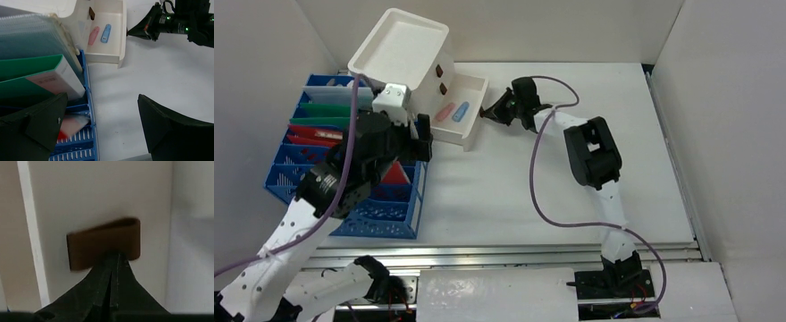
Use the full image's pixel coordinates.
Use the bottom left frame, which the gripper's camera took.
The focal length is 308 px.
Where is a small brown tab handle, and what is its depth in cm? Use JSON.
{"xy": [103, 242], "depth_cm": 14.7}
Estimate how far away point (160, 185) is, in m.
0.162
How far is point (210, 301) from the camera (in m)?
0.167
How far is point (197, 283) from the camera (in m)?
0.171
